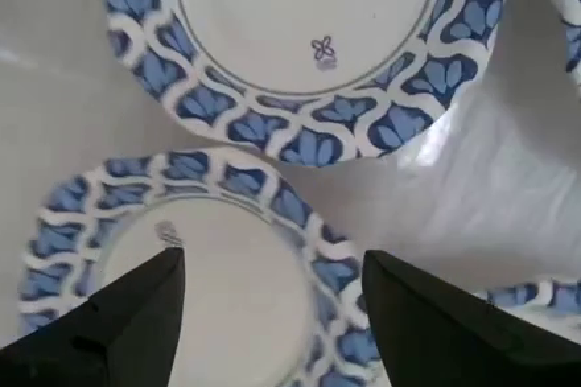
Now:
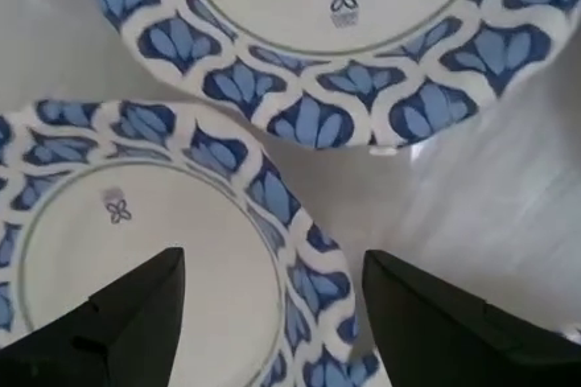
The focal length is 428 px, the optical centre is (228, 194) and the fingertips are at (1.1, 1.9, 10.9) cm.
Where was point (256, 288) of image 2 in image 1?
[286, 283]
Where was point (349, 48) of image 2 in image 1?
[334, 85]
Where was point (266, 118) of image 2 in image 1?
[276, 150]
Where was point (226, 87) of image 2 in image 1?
[244, 131]
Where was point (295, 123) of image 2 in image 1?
[298, 150]
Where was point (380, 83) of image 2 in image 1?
[359, 111]
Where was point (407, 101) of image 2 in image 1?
[379, 121]
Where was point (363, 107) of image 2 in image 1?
[348, 131]
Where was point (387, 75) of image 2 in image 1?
[363, 104]
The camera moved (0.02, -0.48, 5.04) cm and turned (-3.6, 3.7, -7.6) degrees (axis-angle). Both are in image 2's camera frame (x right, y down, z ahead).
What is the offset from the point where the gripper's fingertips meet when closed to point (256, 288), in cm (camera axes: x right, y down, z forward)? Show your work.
In image 1: (286, 283)
Lens distortion: small
Corrected for the turn = (286, 283) rotated by (3.6, -3.7, 7.6) degrees = (247, 260)
Shift in y = 260 - 288 = -28 px
Pixels from centre = 260 - 194 = 66 px
Depth = (focal length × move down - pixels from centre × move ahead) / shift = (428 × (-0.48) - 66 × 5.04) / (-28) = (-205.44 - 332.64) / (-28) = -538.08 / (-28) = 19.2 cm
Right of the camera = (x - centre x) × depth / focal length = (256 - 228) × 19.2 / 428 = 1.3 cm
Down from the camera = (y - centre y) × depth / focal length = (288 - 194) × 19.2 / 428 = 4.2 cm
Offset = (right, down, depth) - fingertips = (1.3, 4.2, 19.2) - (1.1, 1.9, 10.9) = (0.2, 2.3, 8.3) cm
Between the fingers? no
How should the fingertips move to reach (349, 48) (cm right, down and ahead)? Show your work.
In image 1: (334, 85)
Lens distortion: small
Corrected for the turn = (334, 85) rotated by (3.6, -3.7, 7.6) degrees = (322, 71)
Shift in x = 322 - 349 = -27 px
Pixels from centre = 322 - 228 = 94 px
Depth = (focal length × move right - pixels from centre × move ahead) / shift = (428 × 0.02 - 94 × 5.04) / (-27) = (8.56 - 473.76) / (-27) = -465.2 / (-27) = 17.2 cm
Right of the camera = (x - centre x) × depth / focal length = (349 - 228) × 17.2 / 428 = 4.9 cm
Down from the camera = (y - centre y) × depth / focal length = (48 - 194) × 17.2 / 428 = -5.9 cm
Offset = (right, down, depth) - fingertips = (4.9, -5.9, 17.2) - (1.1, 1.9, 10.9) = (3.8, -7.8, 6.3) cm
Between the fingers? no
